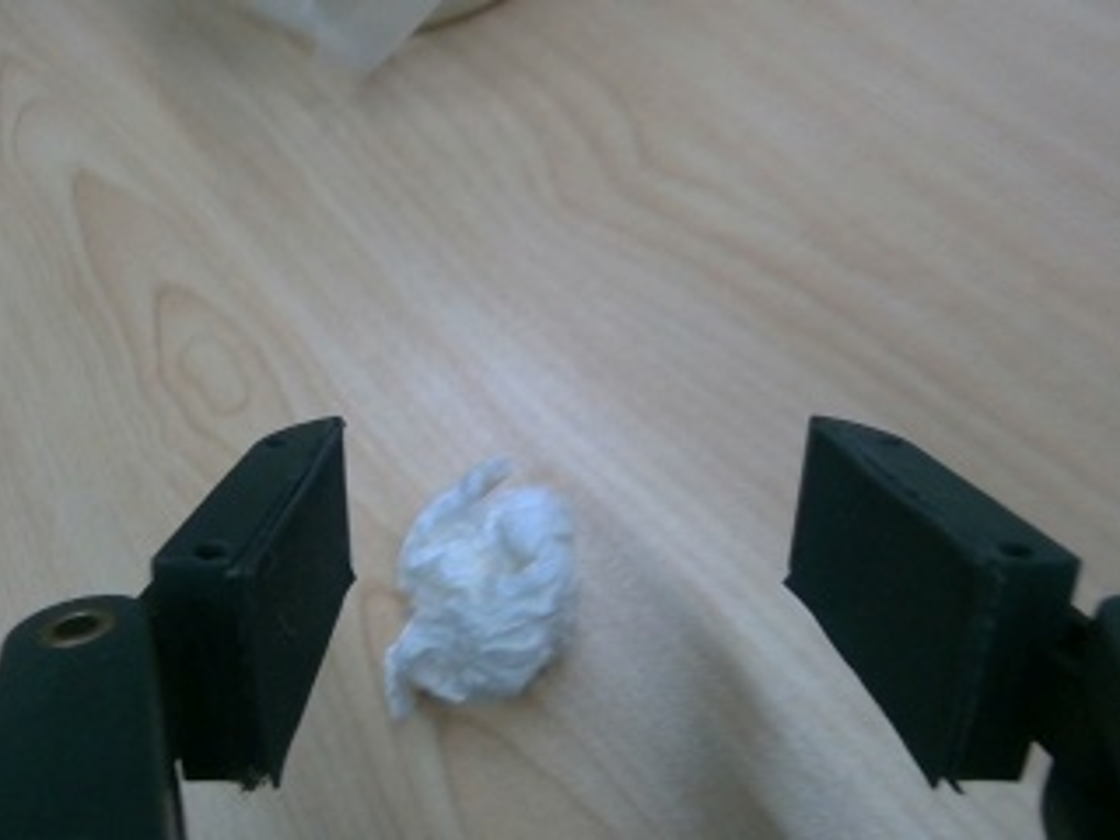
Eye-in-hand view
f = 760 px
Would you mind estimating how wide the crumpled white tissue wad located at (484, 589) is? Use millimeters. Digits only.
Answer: 32
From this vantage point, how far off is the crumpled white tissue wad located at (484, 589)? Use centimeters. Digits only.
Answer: 13.6
